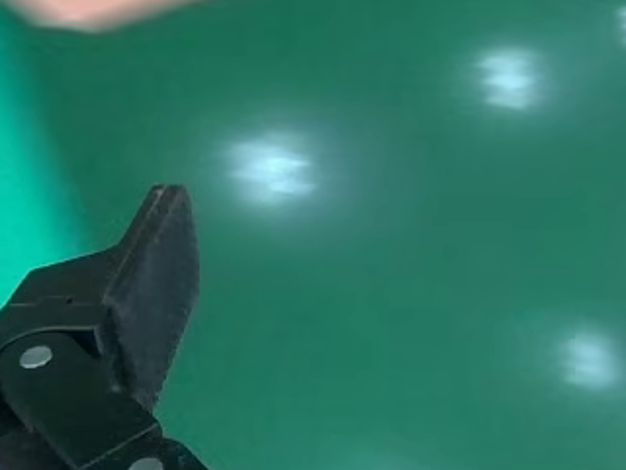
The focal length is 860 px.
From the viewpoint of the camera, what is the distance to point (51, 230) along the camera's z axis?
468mm

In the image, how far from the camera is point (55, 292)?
12.0cm

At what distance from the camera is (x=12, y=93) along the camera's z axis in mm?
460

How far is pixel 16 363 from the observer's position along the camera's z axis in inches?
4.12

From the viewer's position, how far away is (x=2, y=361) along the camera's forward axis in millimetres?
105
